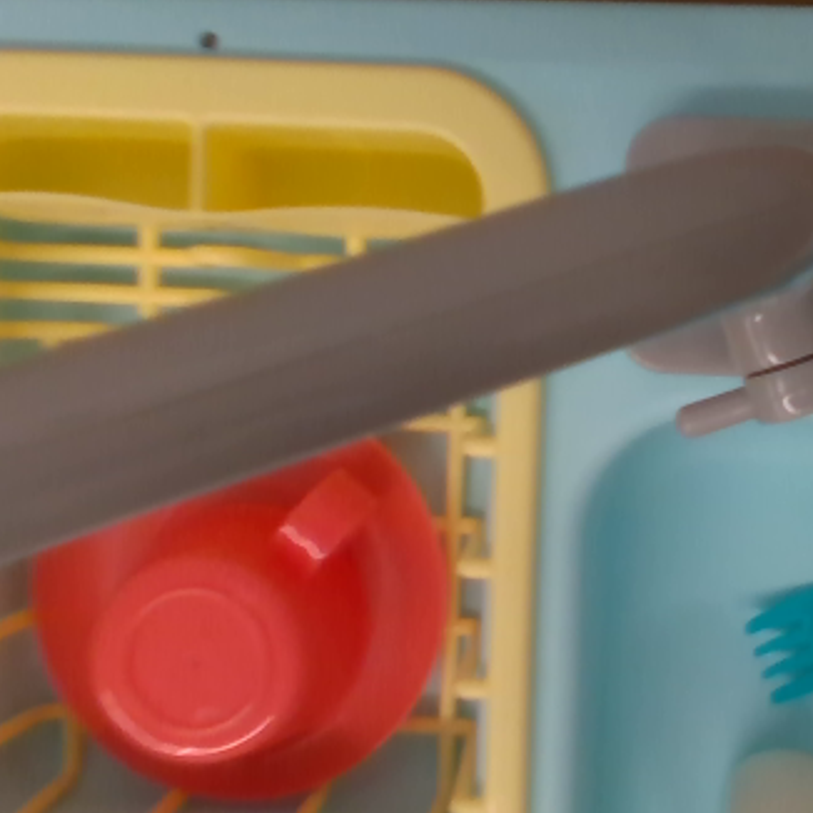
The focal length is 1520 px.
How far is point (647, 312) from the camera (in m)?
0.155
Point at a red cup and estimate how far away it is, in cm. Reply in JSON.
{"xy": [243, 639], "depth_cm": 32.7}
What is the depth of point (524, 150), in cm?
30.5
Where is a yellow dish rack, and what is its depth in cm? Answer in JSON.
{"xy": [53, 198], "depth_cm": 32.3}
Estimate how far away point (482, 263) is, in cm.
14.6
